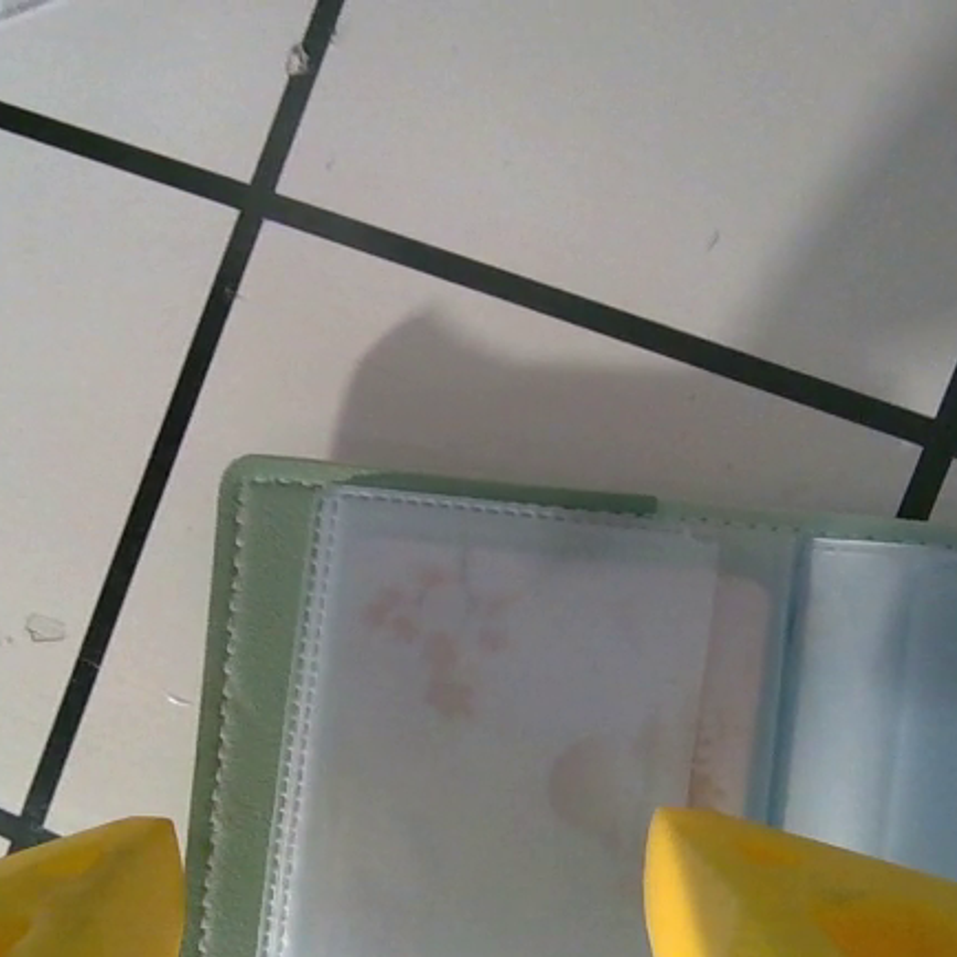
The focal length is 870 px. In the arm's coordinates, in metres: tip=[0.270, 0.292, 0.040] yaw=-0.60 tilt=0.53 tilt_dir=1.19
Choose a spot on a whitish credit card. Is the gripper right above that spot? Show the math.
Whitish credit card: pixel (534, 706)
Spot straight below the gripper: (432, 799)
Error right in the picture ≈ 0.014 m
Error up in the picture ≈ 0.013 m
Picture right, in the arm's axes = (cos(yaw), sin(yaw)) = (cos(-0.60), sin(-0.60)) = (0.825, -0.565)
Picture up, in the arm's axes = (-sin(yaw), cos(yaw)) = (0.565, 0.825)
Move = error right × picture right + error up × picture up = 0.014 × (0.825, -0.565) + 0.013 × (0.565, 0.825) = (0.019, 0.003) m
Target = tip + move = (0.270, 0.292) + (0.019, 0.003) = (0.289, 0.295) m
Distance to move = √(0.019² + 0.003²) = 0.019 m
Lined up (within 0.02 m)? 0.019 < 0.02, so yes
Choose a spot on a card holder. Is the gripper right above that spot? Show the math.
Card holder: pixel (265, 664)
Spot straight below the gripper: (432, 799)
Error right in the picture ≈ -0.024 m
Error up in the picture ≈ 0.019 m
Picture right, in the arm's axes = (cos(yaw), sin(yaw)) = (cos(-0.60), sin(-0.60)) = (0.825, -0.565)
Picture up, in the arm's axes = (-sin(yaw), cos(yaw)) = (0.565, 0.825)
Move = error right × picture right + error up × picture up = -0.024 × (0.825, -0.565) + 0.019 × (0.565, 0.825) = (-0.009, 0.029) m
Target = tip + move = (0.270, 0.292) + (-0.009, 0.029) = (0.261, 0.321) m
Distance to move = √((-0.009)² + 0.029²) = 0.030 m
Lined up (within 0.02 m)? 0.030 ≥ 0.02, so no
